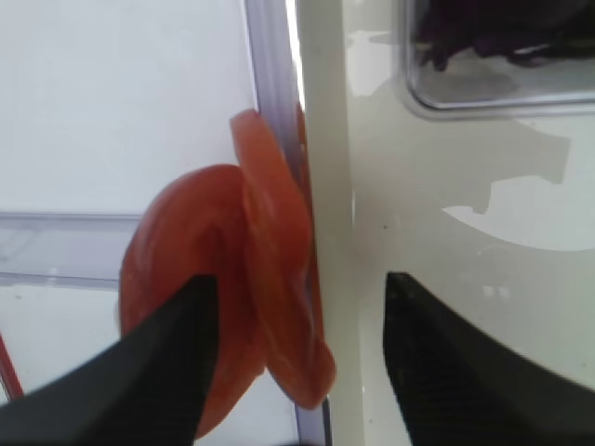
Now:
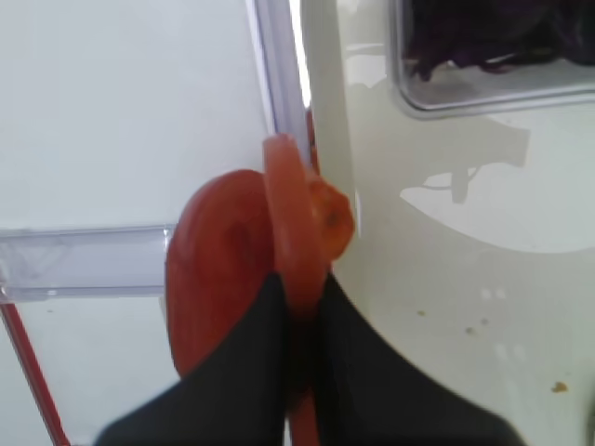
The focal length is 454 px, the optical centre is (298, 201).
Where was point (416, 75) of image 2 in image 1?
[429, 64]
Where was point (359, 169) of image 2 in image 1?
[358, 168]
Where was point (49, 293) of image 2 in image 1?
[16, 278]
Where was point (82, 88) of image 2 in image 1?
[51, 57]
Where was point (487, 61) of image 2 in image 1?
[516, 52]
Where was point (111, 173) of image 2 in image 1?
[82, 154]
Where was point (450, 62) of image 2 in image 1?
[471, 50]
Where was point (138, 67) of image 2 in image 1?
[113, 36]
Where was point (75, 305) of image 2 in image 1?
[44, 293]
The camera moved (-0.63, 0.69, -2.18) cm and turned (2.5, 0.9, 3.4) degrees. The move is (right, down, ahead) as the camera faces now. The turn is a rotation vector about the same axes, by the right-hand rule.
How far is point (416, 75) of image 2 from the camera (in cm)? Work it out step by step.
Match in image 1: (429, 64)
Lens distortion: small
Corrected for the turn = (429, 64) rotated by (-2.5, -0.9, -3.4) degrees = (412, 79)
Shift in x = 412 - 416 = -4 px, too small to triangulate
Depth by eye ≈ 12.5 cm
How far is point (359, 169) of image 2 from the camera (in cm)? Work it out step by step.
Match in image 1: (358, 168)
Lens distortion: small
Corrected for the turn = (358, 168) rotated by (-2.5, -0.9, -3.4) degrees = (349, 185)
Shift in y = 185 - 169 = 16 px
Pixels from centre = 185 - 201 = -16 px
Depth = (focal length · move down - pixels from centre · move ahead) / shift = (454 · 0.69 - (-16) · (-2.18)) / 16 = (313.26 - 34.88) / 16 = 278.38 / 16 = 17.4 cm
